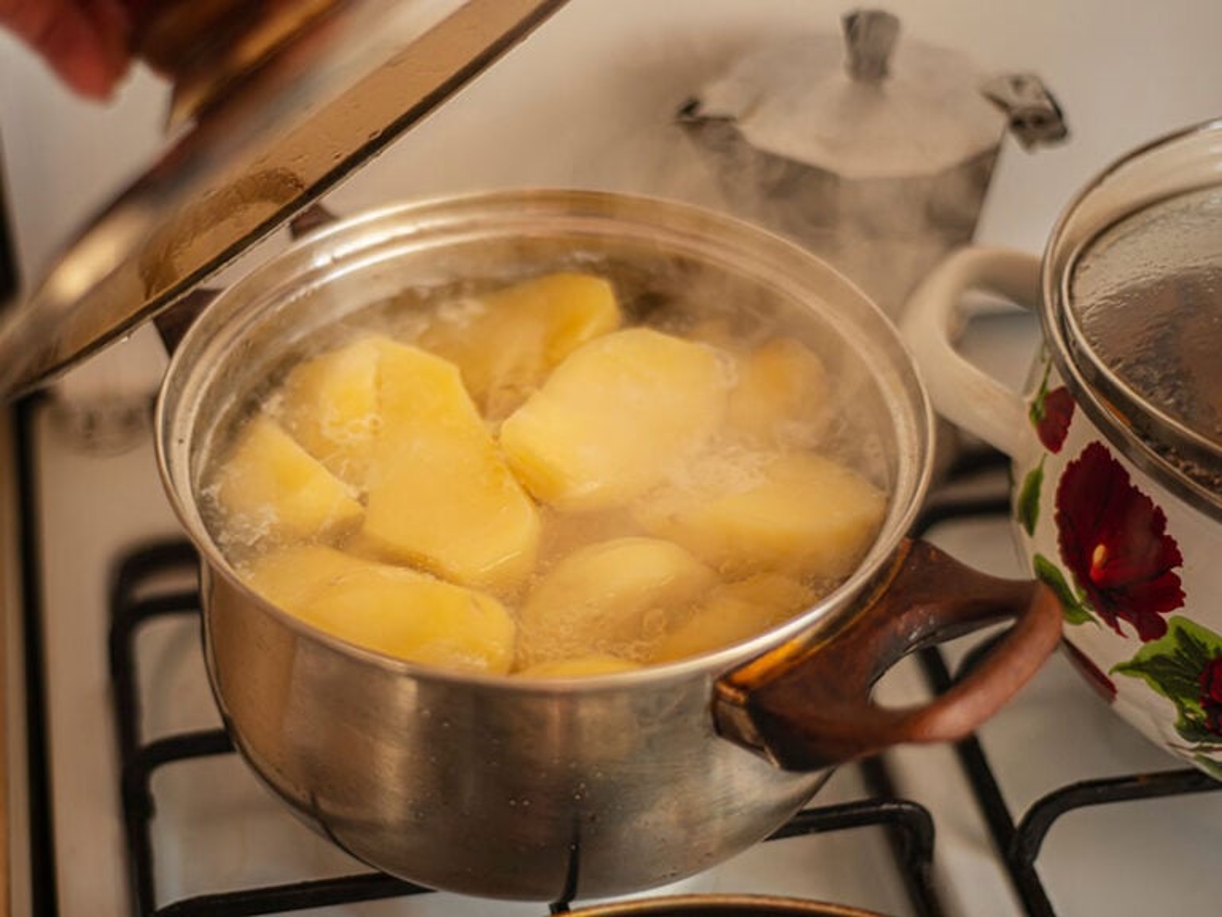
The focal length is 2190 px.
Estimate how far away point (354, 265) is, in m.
0.593
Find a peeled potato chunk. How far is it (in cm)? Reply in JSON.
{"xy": [444, 478], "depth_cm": 55.1}
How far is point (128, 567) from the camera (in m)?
0.628
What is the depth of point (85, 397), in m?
0.698
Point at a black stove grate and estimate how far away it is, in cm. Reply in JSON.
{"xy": [339, 890], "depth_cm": 54.1}
